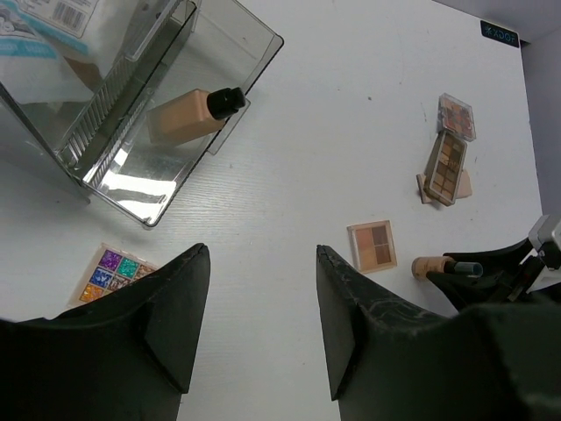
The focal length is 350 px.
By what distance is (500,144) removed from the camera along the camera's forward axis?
631 mm

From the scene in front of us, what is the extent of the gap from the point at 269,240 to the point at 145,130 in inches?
7.82

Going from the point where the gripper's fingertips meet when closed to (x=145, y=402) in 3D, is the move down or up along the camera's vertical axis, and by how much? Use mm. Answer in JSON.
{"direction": "down", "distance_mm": 27}

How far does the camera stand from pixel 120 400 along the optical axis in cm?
7.0

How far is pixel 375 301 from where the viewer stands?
0.276 feet

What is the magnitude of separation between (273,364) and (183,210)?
214 millimetres

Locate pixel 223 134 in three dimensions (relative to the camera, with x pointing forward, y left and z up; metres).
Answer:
(0.433, 0.064, 0.099)

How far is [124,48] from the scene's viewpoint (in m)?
0.24

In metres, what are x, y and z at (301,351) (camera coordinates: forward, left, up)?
(0.433, -0.034, -0.173)

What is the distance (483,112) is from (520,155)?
4.55 inches

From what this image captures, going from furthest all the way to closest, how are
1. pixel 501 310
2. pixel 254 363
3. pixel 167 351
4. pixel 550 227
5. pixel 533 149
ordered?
pixel 533 149 > pixel 254 363 > pixel 550 227 > pixel 167 351 > pixel 501 310

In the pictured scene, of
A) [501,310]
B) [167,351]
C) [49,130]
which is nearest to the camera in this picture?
[501,310]

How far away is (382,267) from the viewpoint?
1.606 ft

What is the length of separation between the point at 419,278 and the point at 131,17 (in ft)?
1.58

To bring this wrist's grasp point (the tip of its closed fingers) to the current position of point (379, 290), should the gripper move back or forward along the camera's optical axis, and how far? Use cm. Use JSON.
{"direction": "back", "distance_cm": 5.7}

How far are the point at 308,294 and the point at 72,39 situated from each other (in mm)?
361

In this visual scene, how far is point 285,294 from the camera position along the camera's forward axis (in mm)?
435

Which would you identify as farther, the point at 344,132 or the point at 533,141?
the point at 533,141

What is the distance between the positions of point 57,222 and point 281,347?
29.0 cm

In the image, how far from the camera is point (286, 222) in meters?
0.45

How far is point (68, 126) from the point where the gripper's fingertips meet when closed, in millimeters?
172

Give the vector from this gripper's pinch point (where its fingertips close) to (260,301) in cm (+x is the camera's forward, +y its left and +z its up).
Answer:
(27.3, 1.1, -9.1)

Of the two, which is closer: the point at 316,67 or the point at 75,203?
the point at 75,203

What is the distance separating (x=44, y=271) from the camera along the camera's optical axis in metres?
0.34

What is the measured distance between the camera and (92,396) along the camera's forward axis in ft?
0.20

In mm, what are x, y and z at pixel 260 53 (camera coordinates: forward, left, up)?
(467, 18, 219)

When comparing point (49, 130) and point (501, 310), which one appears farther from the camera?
point (49, 130)
